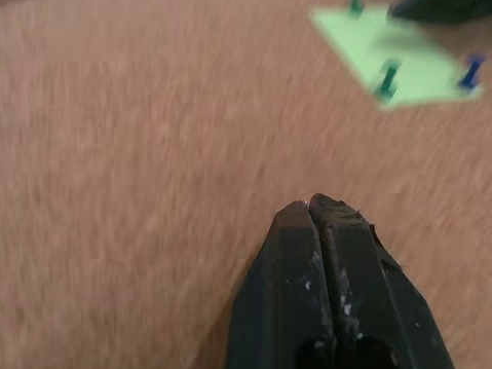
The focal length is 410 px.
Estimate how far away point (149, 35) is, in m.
0.167
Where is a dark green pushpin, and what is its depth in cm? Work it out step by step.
Position in the image: (386, 89)
Edges: (384, 97), (394, 61)
Size in pixels = √((394 - 384)² + (97 - 61)²) = 37 px
Actual size ≈ 1.4 cm
Depth = focal length · actual size / size in pixels = 410 · 1.4 / 37 = 15.5 cm
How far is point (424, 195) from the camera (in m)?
0.125
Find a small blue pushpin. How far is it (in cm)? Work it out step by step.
Position in the image: (468, 83)
Edges: (466, 88), (479, 55)
Size in pixels = √((479 - 466)² + (88 - 55)²) = 35 px
Actual size ≈ 1.4 cm
Depth = focal length · actual size / size in pixels = 410 · 1.4 / 35 = 16.4 cm
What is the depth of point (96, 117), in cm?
13.1
